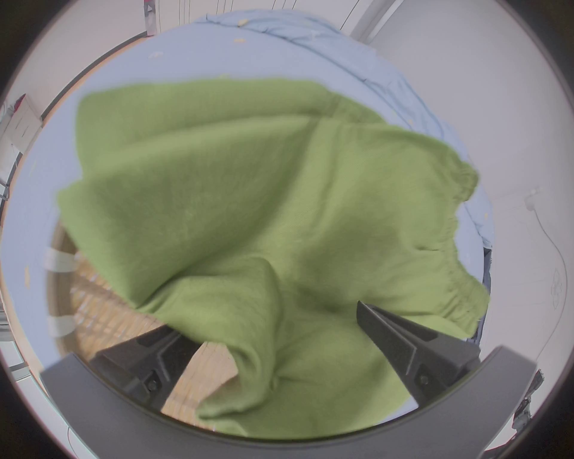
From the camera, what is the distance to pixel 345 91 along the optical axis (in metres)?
0.252

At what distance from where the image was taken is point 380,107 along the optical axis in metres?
0.285
